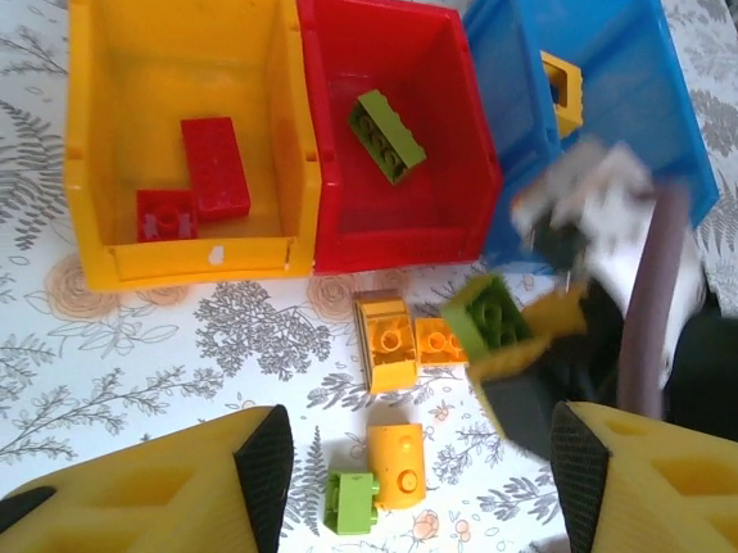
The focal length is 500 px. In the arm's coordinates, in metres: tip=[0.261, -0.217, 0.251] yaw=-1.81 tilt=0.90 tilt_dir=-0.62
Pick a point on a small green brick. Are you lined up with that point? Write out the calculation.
Small green brick: at (483, 316)
Spot straight below the gripper: (256, 435)
Error right in the picture ≈ 0.087 m
Error up in the picture ≈ 0.053 m
Picture right, in the arm's axes = (cos(yaw), sin(yaw)) = (cos(-1.81), sin(-1.81)) = (-0.237, -0.972)
Picture up, in the arm's axes = (-sin(yaw), cos(yaw)) = (0.972, -0.237)
Move = error right × picture right + error up × picture up = 0.087 × (-0.237, -0.972) + 0.053 × (0.972, -0.237) = (0.031, -0.097) m
Target = tip + move = (0.261, -0.217) + (0.031, -0.097) = (0.292, -0.314) m
Distance to move = √(0.031² + (-0.097)²) = 0.102 m
Lined up (within 0.02 m)? 0.102 ≥ 0.02, so no
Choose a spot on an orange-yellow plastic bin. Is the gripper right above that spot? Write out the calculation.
Orange-yellow plastic bin: at (175, 42)
Spot straight below the gripper: (256, 435)
Error right in the picture ≈ -0.079 m
Error up in the picture ≈ 0.245 m
Picture right, in the arm's axes = (cos(yaw), sin(yaw)) = (cos(-1.81), sin(-1.81)) = (-0.237, -0.972)
Picture up, in the arm's axes = (-sin(yaw), cos(yaw)) = (0.972, -0.237)
Move = error right × picture right + error up × picture up = -0.079 × (-0.237, -0.972) + 0.245 × (0.972, -0.237) = (0.257, 0.019) m
Target = tip + move = (0.261, -0.217) + (0.257, 0.019) = (0.518, -0.198) m
Distance to move = √(0.257² + 0.019²) = 0.258 m
Lined up (within 0.02 m)? 0.258 ≥ 0.02, so no
